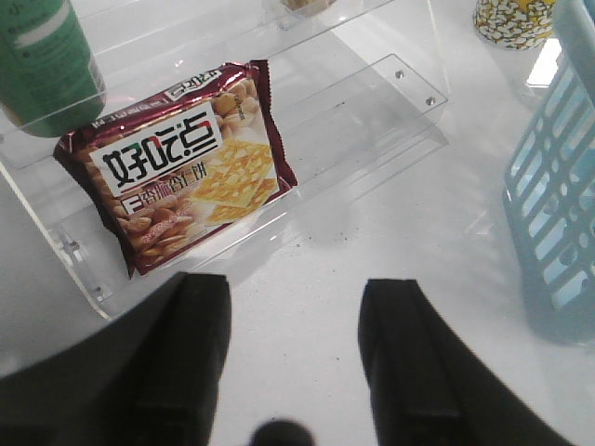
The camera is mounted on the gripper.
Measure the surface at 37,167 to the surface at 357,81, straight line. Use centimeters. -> 31.9
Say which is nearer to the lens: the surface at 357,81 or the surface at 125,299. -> surface at 125,299
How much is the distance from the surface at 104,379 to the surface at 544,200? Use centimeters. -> 33.8
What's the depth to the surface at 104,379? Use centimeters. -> 7.0
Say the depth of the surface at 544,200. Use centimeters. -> 33.5
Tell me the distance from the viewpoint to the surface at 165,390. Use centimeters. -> 7.8
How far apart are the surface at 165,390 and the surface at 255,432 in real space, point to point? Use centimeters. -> 25.6
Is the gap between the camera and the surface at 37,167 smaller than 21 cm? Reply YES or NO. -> NO
